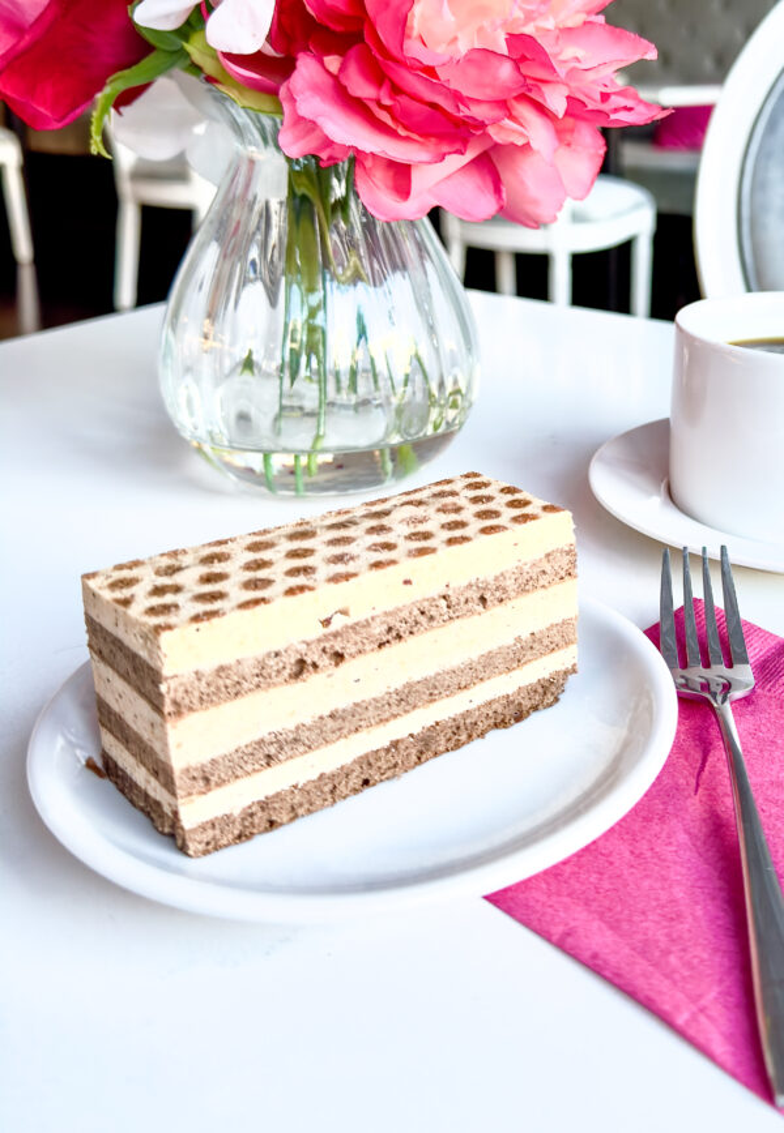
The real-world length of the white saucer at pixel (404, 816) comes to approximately 15.0 centimeters.
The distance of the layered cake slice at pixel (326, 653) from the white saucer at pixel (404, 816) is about 4.6 centimeters.
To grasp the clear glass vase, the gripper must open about 10.8 centimeters.
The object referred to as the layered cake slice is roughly 12.8 centimeters long.
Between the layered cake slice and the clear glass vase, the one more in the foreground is the layered cake slice.
